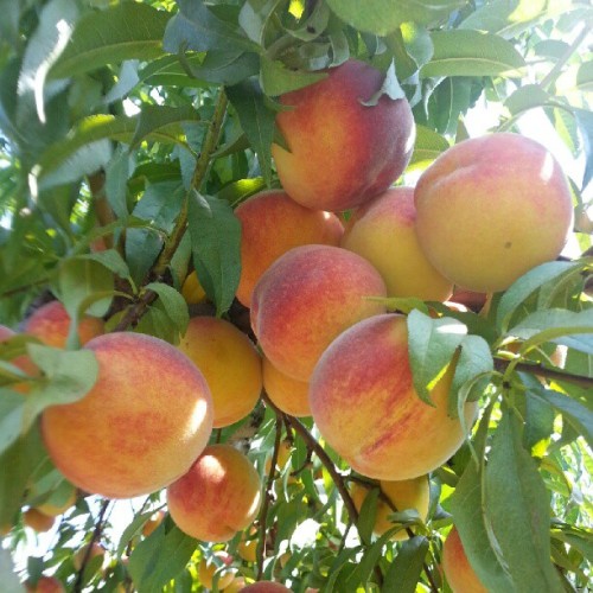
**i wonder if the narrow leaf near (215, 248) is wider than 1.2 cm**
Yep

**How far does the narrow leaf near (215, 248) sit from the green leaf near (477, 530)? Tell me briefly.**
Looks like 19.9 cm.

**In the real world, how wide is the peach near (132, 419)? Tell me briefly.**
Roughly 7.5 cm.

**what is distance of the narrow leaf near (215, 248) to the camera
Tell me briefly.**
About 57.1 cm from the camera.

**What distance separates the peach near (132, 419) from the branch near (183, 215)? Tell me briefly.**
~15.4 cm

